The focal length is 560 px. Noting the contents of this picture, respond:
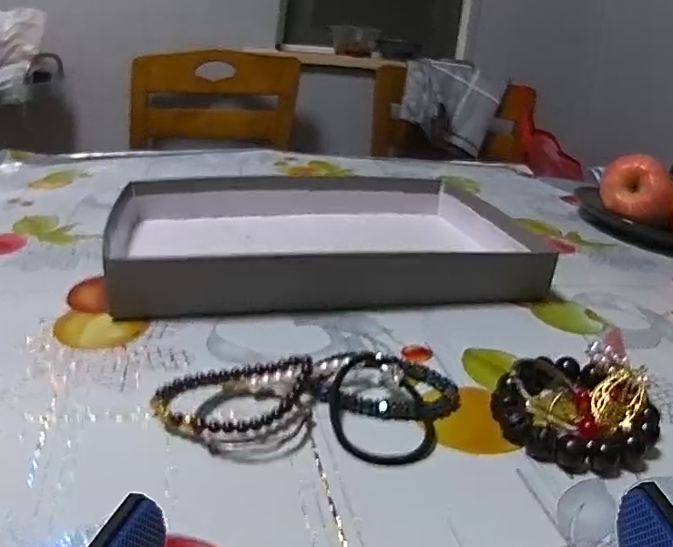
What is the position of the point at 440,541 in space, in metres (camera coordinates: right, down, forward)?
(0.034, 0.091, 0.173)

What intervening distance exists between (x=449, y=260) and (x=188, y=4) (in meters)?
1.269

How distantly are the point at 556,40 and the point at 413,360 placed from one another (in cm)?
154.0

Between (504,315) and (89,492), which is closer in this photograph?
(89,492)

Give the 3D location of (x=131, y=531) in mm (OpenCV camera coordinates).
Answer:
(-40, 47, 93)

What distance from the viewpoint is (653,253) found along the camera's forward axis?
53.7 centimetres

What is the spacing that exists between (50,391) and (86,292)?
0.358 ft

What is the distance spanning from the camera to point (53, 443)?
201mm

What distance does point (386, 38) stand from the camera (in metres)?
1.437

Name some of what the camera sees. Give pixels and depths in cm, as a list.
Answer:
- shallow grey cardboard tray (320, 276): 32.1 cm

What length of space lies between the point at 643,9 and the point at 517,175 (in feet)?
2.835

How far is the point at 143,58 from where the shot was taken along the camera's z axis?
124.9 centimetres

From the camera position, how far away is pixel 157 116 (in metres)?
1.295

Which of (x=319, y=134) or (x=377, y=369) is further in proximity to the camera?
(x=319, y=134)

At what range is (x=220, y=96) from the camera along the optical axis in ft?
4.455

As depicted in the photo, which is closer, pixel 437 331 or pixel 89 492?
pixel 89 492

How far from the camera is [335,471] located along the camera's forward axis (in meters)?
0.204

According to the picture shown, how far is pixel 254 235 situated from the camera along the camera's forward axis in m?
0.442
